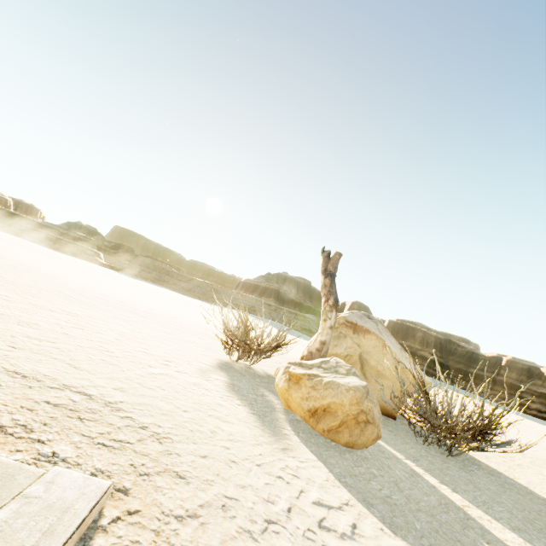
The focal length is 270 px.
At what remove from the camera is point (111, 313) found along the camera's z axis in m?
5.27

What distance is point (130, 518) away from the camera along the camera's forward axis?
976mm

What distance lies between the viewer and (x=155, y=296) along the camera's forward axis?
19.3 metres

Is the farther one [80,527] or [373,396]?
[373,396]

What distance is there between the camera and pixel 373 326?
16.8ft

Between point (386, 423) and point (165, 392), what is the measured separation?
3.37m

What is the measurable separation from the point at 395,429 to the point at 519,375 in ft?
302

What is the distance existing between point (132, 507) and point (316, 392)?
1.89m

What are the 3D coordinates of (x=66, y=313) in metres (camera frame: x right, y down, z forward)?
(-2.95, 0.58, 3.91)

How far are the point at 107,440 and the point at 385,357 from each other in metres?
4.53

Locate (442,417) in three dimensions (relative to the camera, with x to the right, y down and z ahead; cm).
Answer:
(221, 189, 357)

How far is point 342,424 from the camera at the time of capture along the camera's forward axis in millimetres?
2432

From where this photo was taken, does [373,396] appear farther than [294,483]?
Yes

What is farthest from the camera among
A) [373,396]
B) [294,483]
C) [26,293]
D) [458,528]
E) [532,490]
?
[26,293]

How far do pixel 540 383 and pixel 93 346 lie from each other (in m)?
93.5

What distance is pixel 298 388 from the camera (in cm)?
279

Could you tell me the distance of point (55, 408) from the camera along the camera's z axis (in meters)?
1.49

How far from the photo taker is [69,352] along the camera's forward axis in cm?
240

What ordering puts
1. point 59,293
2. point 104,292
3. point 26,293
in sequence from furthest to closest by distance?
1. point 104,292
2. point 59,293
3. point 26,293

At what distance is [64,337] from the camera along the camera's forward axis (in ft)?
9.11

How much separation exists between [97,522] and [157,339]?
145 inches

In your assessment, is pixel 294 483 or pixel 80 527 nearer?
pixel 80 527

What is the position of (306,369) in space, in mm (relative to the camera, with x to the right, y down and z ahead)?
(368, 1056, 2979)
